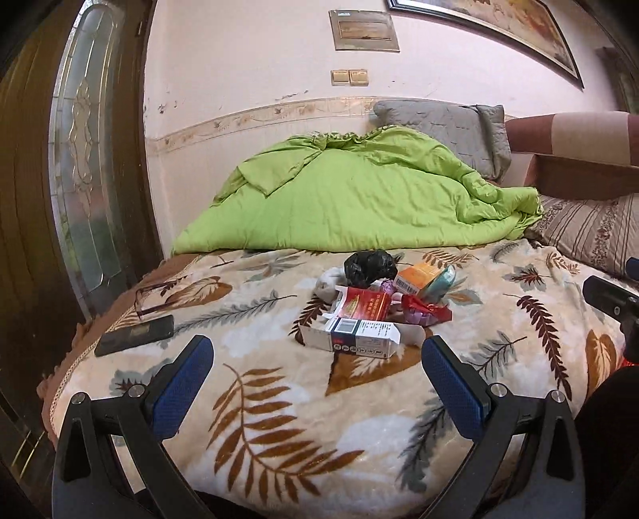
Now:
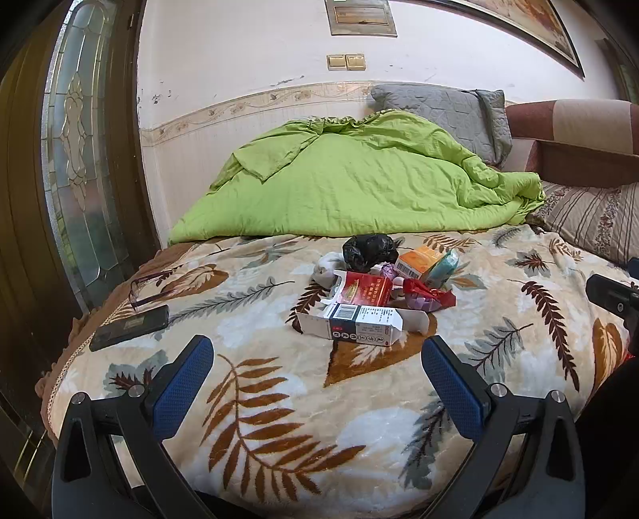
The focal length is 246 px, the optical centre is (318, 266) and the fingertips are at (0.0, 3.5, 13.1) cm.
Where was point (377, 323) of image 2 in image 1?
[376, 337]
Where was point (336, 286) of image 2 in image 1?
[337, 301]
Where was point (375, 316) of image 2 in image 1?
[374, 330]
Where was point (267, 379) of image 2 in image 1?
[271, 388]
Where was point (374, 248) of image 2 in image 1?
[374, 265]
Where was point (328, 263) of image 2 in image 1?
[330, 279]
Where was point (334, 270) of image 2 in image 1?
[336, 286]
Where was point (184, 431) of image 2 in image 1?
[189, 434]
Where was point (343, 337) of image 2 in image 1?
[343, 349]
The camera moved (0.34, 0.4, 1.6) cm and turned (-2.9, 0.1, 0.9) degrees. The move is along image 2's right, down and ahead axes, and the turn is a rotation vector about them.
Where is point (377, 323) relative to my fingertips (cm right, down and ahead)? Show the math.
In image 1: (376, 337)
Lens distortion: small
Without the rotation = (376, 337) rotated by (2.9, -0.1, -0.9) degrees = (376, 323)
Parallax in x = 376 - 377 = -1 px, too small to triangulate
Estimated depth ≈ 24.6 cm
Right of the camera ≈ 6.1 cm
Down from the camera ≈ 6.0 cm
From the fingertips = (right, down, depth) - fingertips = (6.1, 6.0, 24.6) - (0.0, 3.5, 13.1) = (6.1, 2.5, 11.5) cm
Is that point where the fingertips would close? no
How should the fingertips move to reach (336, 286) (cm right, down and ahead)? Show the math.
In image 1: (337, 301)
Lens distortion: small
Without the rotation = (337, 301) rotated by (2.9, -0.1, -0.9) degrees = (337, 288)
Parallax in y = 288 - 286 = 2 px, too small to triangulate
Estimated depth ≈ 35.6 cm
Right of the camera = (x - centre x) · depth / focal length = (336 - 318) · 35.6 / 246 = 2.6 cm
Down from the camera = (y - centre y) · depth / focal length = (286 - 266) · 35.6 / 246 = 2.9 cm
From the fingertips = (right, down, depth) - fingertips = (2.6, 2.9, 35.6) - (0.0, 3.5, 13.1) = (2.6, -0.6, 22.5) cm
Is that point where the fingertips would close? no
